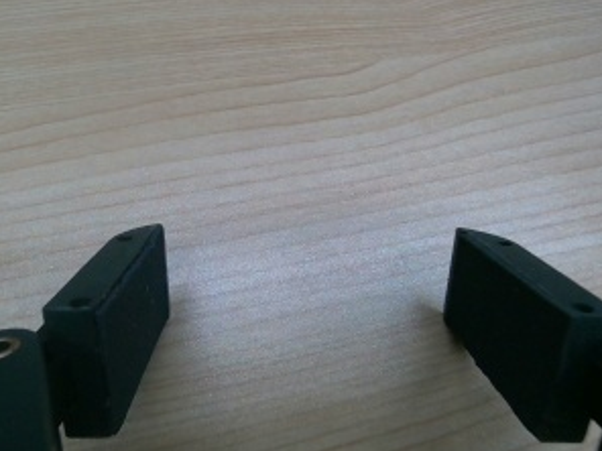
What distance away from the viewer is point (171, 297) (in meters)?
0.110

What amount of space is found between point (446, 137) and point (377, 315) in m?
0.064

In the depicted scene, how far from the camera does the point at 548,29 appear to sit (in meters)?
0.171

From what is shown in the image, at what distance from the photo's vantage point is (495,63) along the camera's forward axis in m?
0.160

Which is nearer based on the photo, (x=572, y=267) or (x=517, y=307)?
(x=517, y=307)

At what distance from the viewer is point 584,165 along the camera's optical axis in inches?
5.54

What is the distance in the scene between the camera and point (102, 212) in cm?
12.0

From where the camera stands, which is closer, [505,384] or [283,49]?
[505,384]

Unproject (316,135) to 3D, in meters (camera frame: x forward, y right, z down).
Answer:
(0.139, 0.004, -0.028)

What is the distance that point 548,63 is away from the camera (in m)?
0.162

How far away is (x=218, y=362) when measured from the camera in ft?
0.338

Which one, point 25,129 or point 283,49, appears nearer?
point 25,129

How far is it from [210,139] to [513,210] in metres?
0.091

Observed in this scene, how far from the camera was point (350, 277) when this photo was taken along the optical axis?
0.117 meters

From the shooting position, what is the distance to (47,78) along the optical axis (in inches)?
5.61

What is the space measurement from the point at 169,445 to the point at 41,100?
0.114 meters

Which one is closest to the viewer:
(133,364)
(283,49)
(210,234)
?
(133,364)

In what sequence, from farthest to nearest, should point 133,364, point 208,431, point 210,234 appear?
point 210,234
point 208,431
point 133,364

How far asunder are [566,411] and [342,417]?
0.149 ft

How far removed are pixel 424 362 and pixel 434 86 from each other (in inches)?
3.65

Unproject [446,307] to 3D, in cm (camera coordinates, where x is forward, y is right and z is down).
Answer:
(11.2, 3.6, 2.0)

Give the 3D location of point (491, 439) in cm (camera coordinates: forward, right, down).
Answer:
(10.0, 4.2, 4.8)

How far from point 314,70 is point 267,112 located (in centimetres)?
2.5
